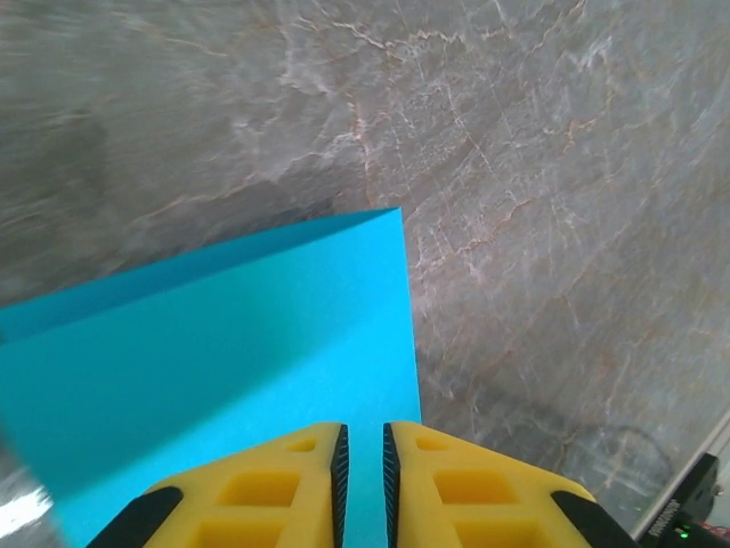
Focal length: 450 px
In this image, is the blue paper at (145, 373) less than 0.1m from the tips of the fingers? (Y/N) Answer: Y
